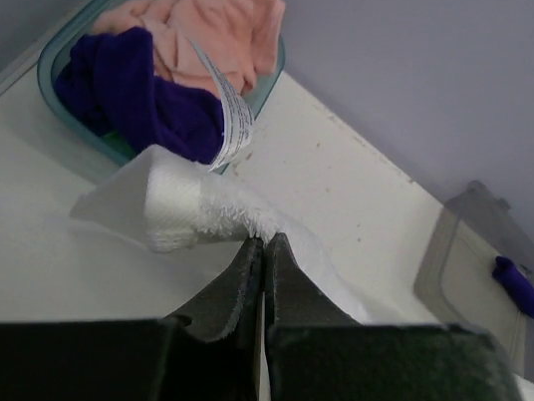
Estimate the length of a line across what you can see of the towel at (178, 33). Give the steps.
True size ≈ 26.2 cm
Endpoints: (96, 21), (277, 48)
Apparent size = √((277 − 96)² + (48 − 21)²) = 183 px
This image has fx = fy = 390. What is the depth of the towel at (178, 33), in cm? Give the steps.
Depth = focal length × true size ÷ apparent size = 390 × 26.2 ÷ 183 = 55.8 cm
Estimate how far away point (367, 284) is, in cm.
69.0
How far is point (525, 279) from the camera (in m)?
0.888
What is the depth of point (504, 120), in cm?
67.5
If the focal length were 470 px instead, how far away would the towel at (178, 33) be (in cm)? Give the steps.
Depth = focal length × true size ÷ apparent size = 470 × 26.2 ÷ 183 = 67.3 cm
